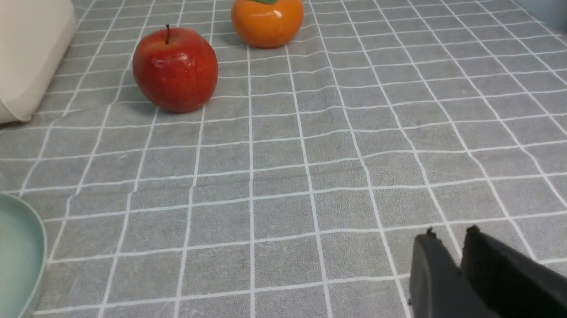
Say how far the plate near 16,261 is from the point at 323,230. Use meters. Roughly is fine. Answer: Approximately 0.22 meters
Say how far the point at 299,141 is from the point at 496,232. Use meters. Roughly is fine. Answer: Approximately 0.18 meters
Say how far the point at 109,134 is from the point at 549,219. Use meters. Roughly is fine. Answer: Approximately 0.39 meters
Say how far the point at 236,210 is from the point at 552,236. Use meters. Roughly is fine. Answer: Approximately 0.23 meters
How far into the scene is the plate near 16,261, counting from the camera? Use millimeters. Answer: Approximately 289 millimeters
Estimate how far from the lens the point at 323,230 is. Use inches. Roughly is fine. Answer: Approximately 12 inches
